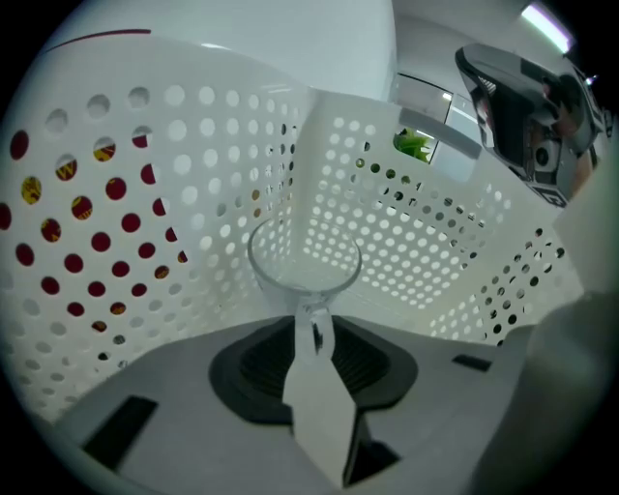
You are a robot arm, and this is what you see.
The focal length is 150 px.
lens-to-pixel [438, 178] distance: 10 centimetres.
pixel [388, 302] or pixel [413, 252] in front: Pixel [413, 252].
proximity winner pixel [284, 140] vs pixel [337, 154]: Pixel [284, 140].
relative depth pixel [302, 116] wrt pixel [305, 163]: -3 centimetres.
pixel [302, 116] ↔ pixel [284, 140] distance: 3 centimetres.
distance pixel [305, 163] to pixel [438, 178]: 13 centimetres.
